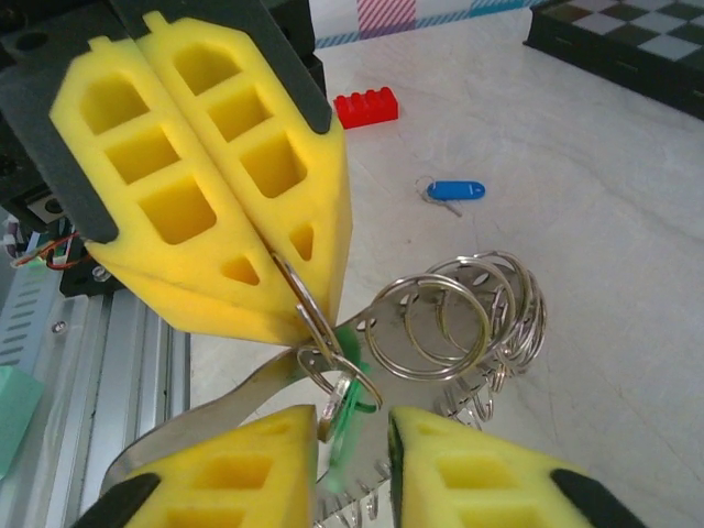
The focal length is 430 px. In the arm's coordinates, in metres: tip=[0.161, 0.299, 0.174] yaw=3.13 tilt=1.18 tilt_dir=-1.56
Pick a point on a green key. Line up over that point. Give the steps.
Green key: pixel (350, 405)
Spot straight below the gripper: (353, 428)
Offset right in the image ≈ 0.000 m
Offset up in the image ≈ 0.002 m
Image right, in the arm's axes = (cos(yaw), sin(yaw)) = (cos(3.13), sin(3.13)) = (-1.000, 0.012)
Image up, in the arm's axes = (-sin(yaw), cos(yaw)) = (-0.012, -1.000)
Move = offset right × image right + offset up × image up = 0.000 × (-1.000, 0.012) + 0.002 × (-0.012, -1.000) = (0.000, -0.002) m
Target = tip + move = (0.161, 0.299) + (0.000, -0.002) = (0.161, 0.297) m
Distance to move = √(0.000² + (-0.002)²) = 0.002 m
Already lined up (within 0.02 m)? 0.002 < 0.02, so yes
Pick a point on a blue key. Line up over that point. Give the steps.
Blue key: pixel (453, 190)
Spot straight below the gripper: (353, 428)
Offset right in the image ≈ 0.079 m
Offset up in the image ≈ 0.257 m
Image right, in the arm's axes = (cos(yaw), sin(yaw)) = (cos(3.13), sin(3.13)) = (-1.000, 0.012)
Image up, in the arm's axes = (-sin(yaw), cos(yaw)) = (-0.012, -1.000)
Move = offset right × image right + offset up × image up = 0.079 × (-1.000, 0.012) + 0.257 × (-0.012, -1.000) = (-0.082, -0.256) m
Target = tip + move = (0.161, 0.299) + (-0.082, -0.256) = (0.079, 0.043) m
Distance to move = √((-0.082)² + (-0.256)²) = 0.269 m
Already lined up (within 0.02 m)? 0.269 ≥ 0.02, so no
